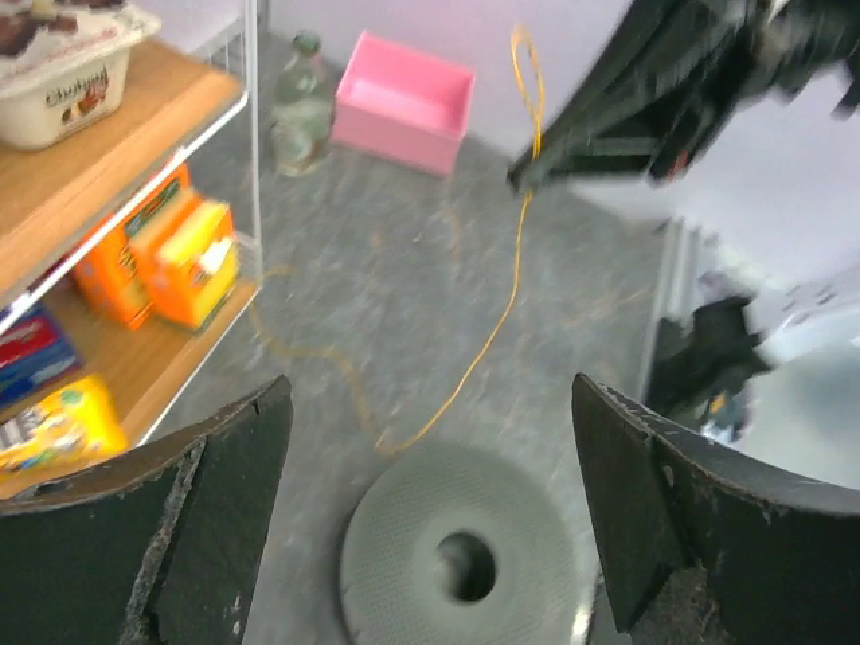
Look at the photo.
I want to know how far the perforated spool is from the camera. 44.7 centimeters, roughly.
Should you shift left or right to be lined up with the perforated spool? Easy: right.
